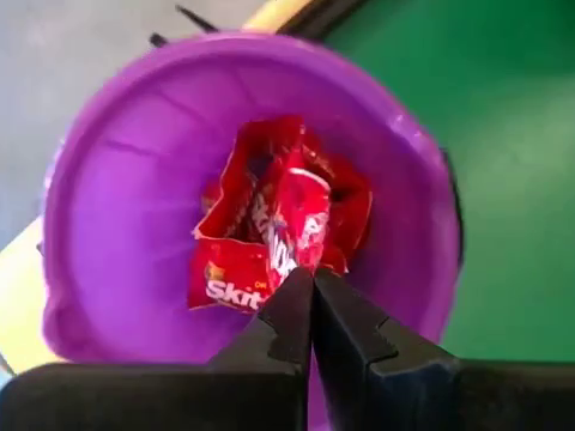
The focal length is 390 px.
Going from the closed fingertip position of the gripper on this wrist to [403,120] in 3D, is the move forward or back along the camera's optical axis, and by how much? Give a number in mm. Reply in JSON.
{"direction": "forward", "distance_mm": 20}

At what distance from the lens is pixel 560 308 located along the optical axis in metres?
0.25

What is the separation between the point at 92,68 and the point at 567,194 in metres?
1.33

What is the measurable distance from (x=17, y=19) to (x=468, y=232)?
61.49 inches

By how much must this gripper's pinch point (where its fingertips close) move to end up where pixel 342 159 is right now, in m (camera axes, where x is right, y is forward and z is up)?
(0.019, 0.080, 0.047)

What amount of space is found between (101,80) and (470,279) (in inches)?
50.39

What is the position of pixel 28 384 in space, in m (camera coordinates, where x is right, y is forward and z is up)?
(-0.024, 0.034, -0.015)

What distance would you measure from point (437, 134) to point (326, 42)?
0.10 meters

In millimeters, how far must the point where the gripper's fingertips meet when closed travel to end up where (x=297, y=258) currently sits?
44

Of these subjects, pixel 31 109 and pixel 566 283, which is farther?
pixel 31 109

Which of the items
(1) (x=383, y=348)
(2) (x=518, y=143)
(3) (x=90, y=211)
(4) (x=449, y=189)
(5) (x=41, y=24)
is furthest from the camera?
(5) (x=41, y=24)

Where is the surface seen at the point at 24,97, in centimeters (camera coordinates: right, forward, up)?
(-88.1, 126.9, 39.5)

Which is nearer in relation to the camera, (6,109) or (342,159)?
(342,159)

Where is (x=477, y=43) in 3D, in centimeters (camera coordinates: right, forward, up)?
(12.1, 24.9, 11.0)

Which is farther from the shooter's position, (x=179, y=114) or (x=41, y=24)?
(x=41, y=24)

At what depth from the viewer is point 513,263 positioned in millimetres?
257

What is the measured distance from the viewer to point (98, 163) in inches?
6.55

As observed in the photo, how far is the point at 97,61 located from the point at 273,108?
1.26m

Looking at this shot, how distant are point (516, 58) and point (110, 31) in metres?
1.27

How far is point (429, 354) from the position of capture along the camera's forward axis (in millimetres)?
60

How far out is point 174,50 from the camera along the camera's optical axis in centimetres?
14.4

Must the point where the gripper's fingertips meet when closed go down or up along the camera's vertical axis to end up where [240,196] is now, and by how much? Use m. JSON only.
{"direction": "up", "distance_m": 0.029}

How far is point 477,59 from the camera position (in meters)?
0.25

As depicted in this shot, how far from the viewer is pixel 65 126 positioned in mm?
1246

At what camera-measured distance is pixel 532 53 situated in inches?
9.64

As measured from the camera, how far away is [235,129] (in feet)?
0.70

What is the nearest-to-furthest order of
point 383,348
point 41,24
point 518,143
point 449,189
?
1. point 383,348
2. point 449,189
3. point 518,143
4. point 41,24
